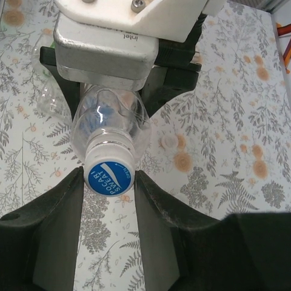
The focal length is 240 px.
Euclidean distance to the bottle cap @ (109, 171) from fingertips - 1.6 cm.
